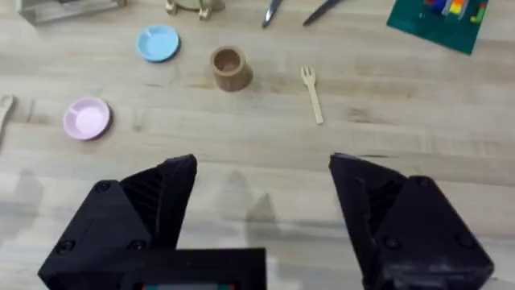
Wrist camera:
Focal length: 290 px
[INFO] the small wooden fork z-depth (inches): 20.6
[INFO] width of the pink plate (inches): 3.4
